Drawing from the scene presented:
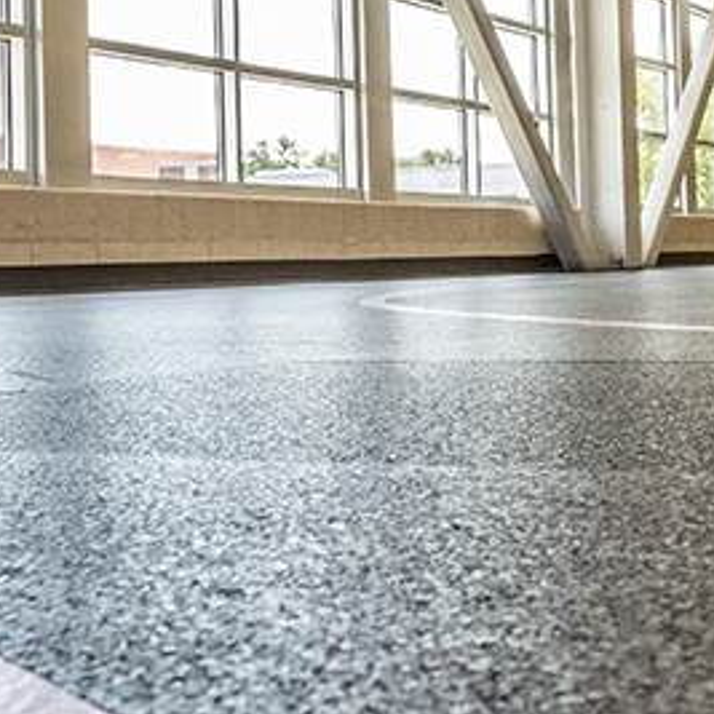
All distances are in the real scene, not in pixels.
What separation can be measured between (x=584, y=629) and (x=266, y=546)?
1.53ft

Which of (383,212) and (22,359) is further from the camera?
(383,212)

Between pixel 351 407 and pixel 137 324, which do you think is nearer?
pixel 351 407

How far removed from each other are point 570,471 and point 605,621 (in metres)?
0.86

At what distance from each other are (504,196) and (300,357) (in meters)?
15.7

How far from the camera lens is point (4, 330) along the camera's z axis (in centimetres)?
606

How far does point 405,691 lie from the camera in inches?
38.6

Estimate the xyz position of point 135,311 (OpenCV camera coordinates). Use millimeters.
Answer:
(-1141, -236, 7888)

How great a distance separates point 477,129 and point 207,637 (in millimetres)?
18476

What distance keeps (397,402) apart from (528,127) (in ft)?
47.4

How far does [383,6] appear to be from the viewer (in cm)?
1712

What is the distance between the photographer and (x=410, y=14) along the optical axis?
1811cm

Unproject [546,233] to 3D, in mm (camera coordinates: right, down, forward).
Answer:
(2427, -1575, 19487)

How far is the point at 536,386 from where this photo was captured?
3310mm

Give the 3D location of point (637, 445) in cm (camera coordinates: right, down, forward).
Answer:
(42, 13, 229)

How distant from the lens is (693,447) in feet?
7.31

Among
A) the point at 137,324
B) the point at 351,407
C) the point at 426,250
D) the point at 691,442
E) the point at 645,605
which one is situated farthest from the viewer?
the point at 426,250

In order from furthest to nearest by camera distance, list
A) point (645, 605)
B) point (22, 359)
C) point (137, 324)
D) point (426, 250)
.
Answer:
1. point (426, 250)
2. point (137, 324)
3. point (22, 359)
4. point (645, 605)

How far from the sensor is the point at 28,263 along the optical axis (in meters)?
12.7

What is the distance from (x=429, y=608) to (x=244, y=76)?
1460 centimetres

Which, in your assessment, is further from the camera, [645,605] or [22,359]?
[22,359]

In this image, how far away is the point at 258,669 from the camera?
3.42 feet

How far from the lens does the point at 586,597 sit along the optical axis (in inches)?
49.4
